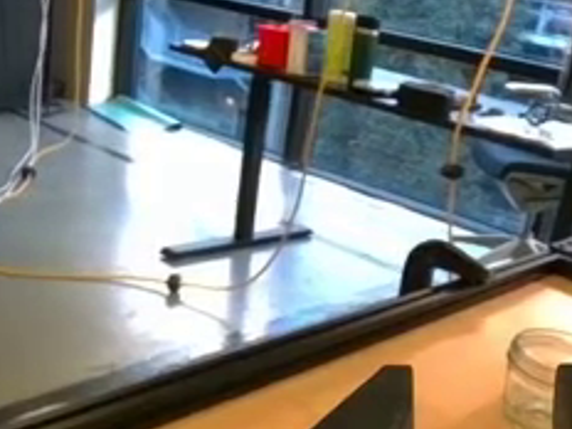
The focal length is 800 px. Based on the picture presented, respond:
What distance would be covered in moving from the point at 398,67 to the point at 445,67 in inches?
9.90

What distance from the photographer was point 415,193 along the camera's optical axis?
3696mm

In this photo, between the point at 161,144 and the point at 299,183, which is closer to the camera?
the point at 299,183

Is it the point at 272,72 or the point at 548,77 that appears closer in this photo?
the point at 272,72

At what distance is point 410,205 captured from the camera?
3727 millimetres

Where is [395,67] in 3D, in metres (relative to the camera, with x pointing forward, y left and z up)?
(3.861, -0.538, 0.706)

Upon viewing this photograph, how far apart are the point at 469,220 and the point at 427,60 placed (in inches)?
32.06

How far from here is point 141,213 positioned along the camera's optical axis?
346.4cm

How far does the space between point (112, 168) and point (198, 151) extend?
2.096ft

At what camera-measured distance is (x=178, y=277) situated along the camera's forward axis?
2.843m

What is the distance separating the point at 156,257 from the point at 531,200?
137.8 centimetres

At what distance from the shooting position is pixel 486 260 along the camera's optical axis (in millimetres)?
749

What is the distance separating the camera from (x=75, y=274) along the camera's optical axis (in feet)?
9.056

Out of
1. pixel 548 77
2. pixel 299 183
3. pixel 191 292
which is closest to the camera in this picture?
pixel 191 292

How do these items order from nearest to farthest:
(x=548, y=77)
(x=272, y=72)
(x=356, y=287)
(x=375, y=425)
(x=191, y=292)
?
(x=375, y=425), (x=272, y=72), (x=191, y=292), (x=356, y=287), (x=548, y=77)

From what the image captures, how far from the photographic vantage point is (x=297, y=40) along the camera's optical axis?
98.93 inches

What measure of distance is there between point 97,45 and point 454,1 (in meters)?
2.194

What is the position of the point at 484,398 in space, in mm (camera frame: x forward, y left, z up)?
(528, -136, -125)

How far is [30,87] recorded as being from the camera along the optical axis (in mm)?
4647

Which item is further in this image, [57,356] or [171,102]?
[171,102]

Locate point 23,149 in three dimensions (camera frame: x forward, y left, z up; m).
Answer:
(4.125, 1.263, 0.313)

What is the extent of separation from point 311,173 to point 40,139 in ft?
4.723

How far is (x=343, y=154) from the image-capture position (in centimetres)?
392.9
